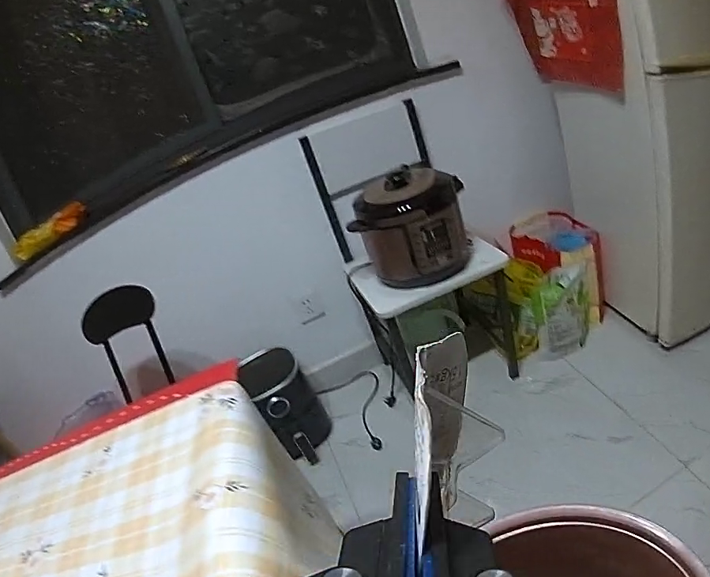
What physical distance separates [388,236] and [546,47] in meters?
0.777

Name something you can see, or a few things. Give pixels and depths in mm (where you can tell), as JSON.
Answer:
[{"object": "white fridge", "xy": [691, 104], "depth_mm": 951}, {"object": "pink round basin", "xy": [636, 563], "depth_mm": 301}, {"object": "white printed plastic wrapper", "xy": [436, 405]}, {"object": "black air fryer", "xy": [284, 401], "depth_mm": 1407}, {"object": "brown pressure cooker", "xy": [411, 227], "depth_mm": 1162}, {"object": "table", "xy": [99, 531], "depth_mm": 463}]

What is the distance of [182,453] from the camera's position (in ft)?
1.739

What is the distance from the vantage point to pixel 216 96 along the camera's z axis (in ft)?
4.621

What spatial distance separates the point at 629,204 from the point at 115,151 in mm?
1548

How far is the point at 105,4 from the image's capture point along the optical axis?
1.175 m

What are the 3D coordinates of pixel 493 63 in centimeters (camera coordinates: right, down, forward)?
(42.9, -75.5, 143.8)

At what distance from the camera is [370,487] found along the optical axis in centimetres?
130.1

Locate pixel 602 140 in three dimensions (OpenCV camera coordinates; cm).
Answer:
(69.6, -45.5, 124.1)

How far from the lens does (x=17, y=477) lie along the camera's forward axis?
634 mm

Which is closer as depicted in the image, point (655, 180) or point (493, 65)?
point (655, 180)

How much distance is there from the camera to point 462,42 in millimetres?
1393

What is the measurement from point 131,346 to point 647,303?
1652 millimetres

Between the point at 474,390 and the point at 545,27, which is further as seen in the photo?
the point at 474,390

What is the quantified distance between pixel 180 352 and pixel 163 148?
0.661 metres

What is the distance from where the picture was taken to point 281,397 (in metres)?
1.403

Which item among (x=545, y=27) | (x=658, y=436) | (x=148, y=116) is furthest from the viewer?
(x=148, y=116)

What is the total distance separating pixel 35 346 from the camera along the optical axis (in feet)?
4.446
